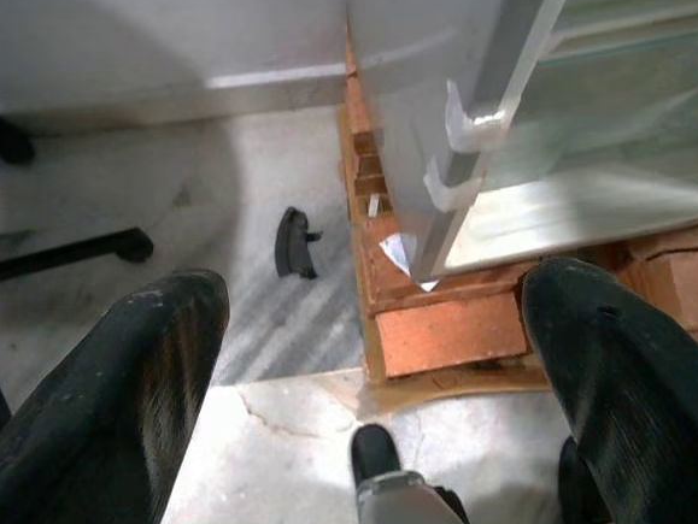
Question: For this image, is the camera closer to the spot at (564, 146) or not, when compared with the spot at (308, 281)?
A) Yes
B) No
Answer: A)

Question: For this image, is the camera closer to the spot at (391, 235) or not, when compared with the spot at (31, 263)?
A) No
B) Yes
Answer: B)

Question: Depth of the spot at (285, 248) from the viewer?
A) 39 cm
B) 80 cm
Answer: B)

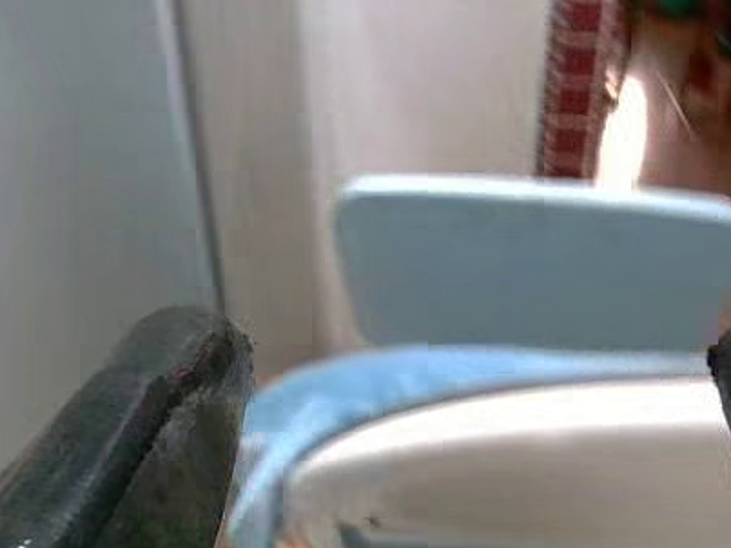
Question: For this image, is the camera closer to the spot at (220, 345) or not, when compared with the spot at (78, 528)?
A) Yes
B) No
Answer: B)

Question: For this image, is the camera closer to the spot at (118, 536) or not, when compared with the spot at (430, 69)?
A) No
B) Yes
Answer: B)

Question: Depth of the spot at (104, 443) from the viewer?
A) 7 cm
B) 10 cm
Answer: A)

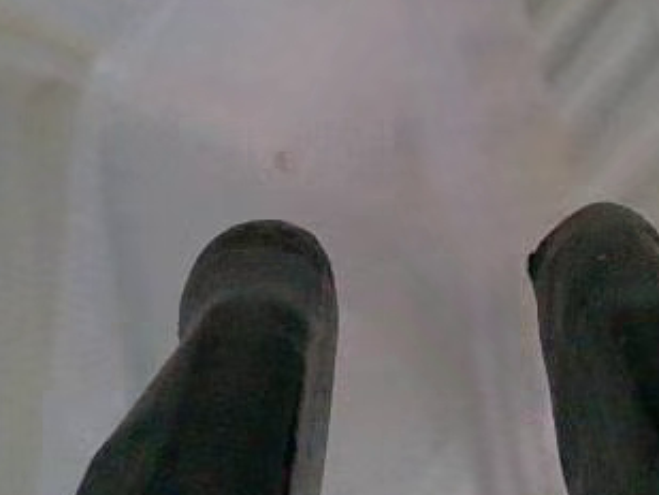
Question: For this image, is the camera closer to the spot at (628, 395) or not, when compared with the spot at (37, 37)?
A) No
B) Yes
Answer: B)

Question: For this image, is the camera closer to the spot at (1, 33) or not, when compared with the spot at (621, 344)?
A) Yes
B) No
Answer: B)

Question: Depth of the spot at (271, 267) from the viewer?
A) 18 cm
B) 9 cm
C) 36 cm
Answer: B)

